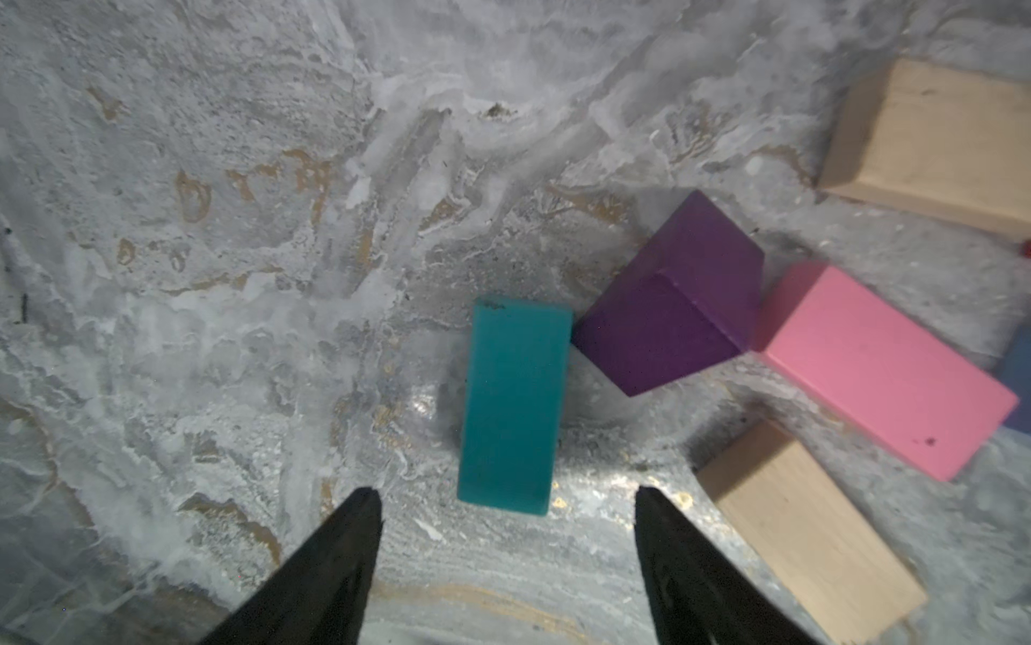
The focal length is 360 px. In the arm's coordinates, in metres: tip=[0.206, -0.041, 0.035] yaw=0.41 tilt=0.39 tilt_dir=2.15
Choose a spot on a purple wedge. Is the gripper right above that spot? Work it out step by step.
Purple wedge: at (670, 302)
Going straight down, the gripper lands at: (511, 477)
Offset right in the image ~ 0.041 m
Offset up in the image ~ 0.051 m
Image right, in the arm's axes = (cos(yaw), sin(yaw)) = (cos(0.41), sin(0.41)) = (0.917, 0.399)
Image up, in the arm's axes = (-sin(yaw), cos(yaw)) = (-0.399, 0.917)
Move = offset right * image right + offset up * image up = 0.041 * (0.917, 0.399) + 0.051 * (-0.399, 0.917) = (0.017, 0.063) m
Goal = tip + move = (0.206, -0.041) + (0.017, 0.063) = (0.223, 0.022) m
Length of the move = sqrt(0.017**2 + 0.063**2) = 0.065 m
Lined up (within 0.02 m)? 0.065 >= 0.02, so no
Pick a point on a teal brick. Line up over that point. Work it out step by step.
Teal brick: at (509, 401)
Going straight down, the gripper lands at: (511, 477)
Offset right in the image ~ 0.000 m
Offset up in the image ~ 0.022 m
Image right, in the arm's axes = (cos(yaw), sin(yaw)) = (cos(0.41), sin(0.41)) = (0.917, 0.399)
Image up, in the arm's axes = (-sin(yaw), cos(yaw)) = (-0.399, 0.917)
Move = offset right * image right + offset up * image up = 0.000 * (0.917, 0.399) + 0.022 * (-0.399, 0.917) = (-0.009, 0.020) m
Goal = tip + move = (0.206, -0.041) + (-0.009, 0.020) = (0.197, -0.021) m
Length of the move = sqrt((-0.009)**2 + 0.020**2) = 0.022 m
Lined up before the move (within 0.02 m)? 0.022 >= 0.02, so no
